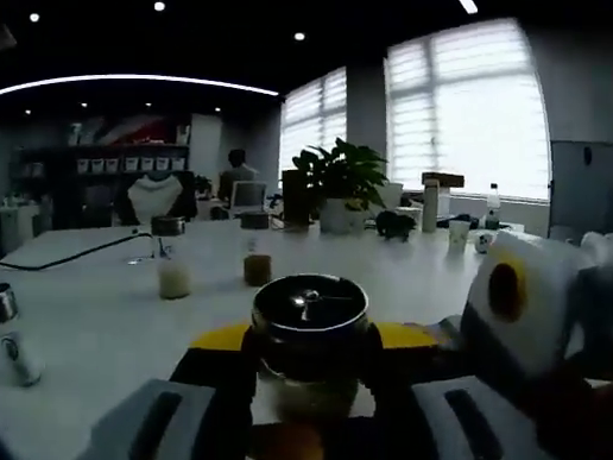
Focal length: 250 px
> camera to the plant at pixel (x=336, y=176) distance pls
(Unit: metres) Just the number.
0.92
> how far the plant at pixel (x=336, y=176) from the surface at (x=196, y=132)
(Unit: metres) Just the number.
4.71
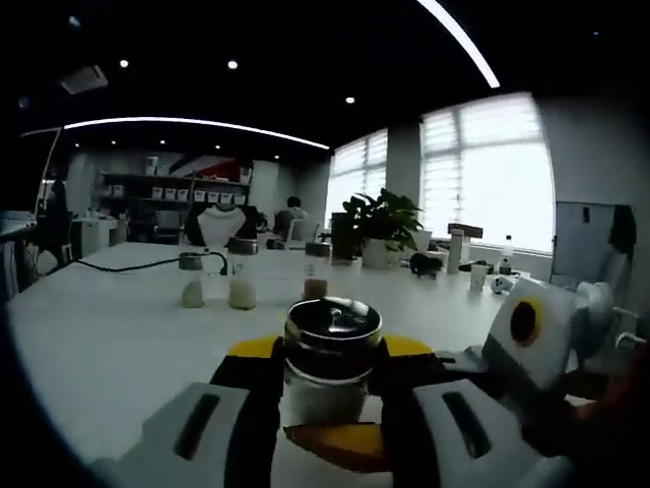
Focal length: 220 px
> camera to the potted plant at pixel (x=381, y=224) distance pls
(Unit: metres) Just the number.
0.93
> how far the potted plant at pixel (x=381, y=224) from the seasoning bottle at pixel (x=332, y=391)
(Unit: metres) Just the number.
0.89
